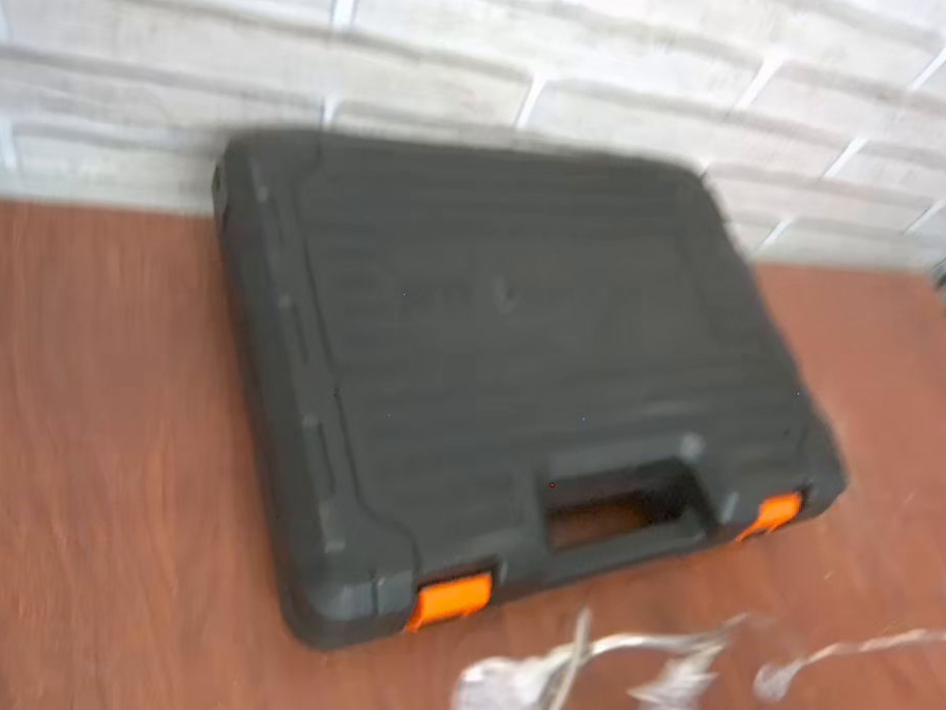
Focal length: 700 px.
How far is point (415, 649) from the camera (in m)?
0.385
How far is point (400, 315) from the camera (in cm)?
38.9
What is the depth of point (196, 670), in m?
0.343
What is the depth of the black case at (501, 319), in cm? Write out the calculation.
True size ≈ 27.4 cm
Opposite edges: (455, 147), (573, 580)
Size in pixels = sqrt((573 - 455)^2 + (580 - 147)^2) = 449 px
Depth = focal length * true size / size in pixels = 700 * 27.4 / 449 = 42.7 cm
